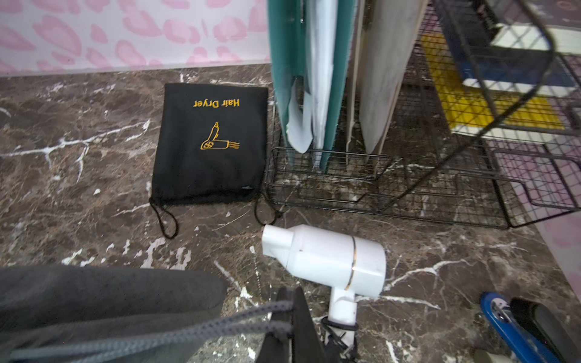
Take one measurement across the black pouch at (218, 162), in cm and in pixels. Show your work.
True size ≈ 19.3 cm
Opposite edges: (155, 159), (264, 165)
Apparent size = sqrt((264 - 155)^2 + (165 - 159)^2) = 109 px
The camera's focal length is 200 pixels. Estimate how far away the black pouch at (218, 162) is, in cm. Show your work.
Distance from the camera = focal length * true size / apparent size = 200 * 19.3 / 109 = 35.4 cm
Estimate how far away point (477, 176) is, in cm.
37.0
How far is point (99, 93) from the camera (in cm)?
44.1
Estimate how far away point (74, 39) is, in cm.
44.1
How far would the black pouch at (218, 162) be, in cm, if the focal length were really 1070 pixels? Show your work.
Distance from the camera = focal length * true size / apparent size = 1070 * 19.3 / 109 = 189.5 cm
